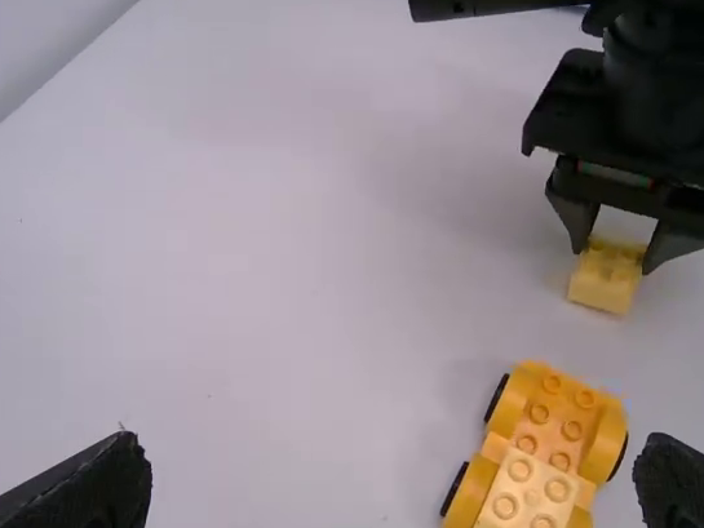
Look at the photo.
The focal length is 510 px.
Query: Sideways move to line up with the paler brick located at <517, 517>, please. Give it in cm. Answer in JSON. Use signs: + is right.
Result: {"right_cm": 5.2}
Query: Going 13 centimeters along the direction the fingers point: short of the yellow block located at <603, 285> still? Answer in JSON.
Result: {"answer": true}
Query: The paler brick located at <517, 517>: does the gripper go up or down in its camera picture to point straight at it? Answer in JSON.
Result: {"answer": "down"}
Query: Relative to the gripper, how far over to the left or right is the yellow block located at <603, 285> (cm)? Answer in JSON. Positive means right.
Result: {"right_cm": 11.6}
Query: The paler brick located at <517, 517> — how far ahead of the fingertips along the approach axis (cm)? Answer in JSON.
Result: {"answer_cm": 6.7}
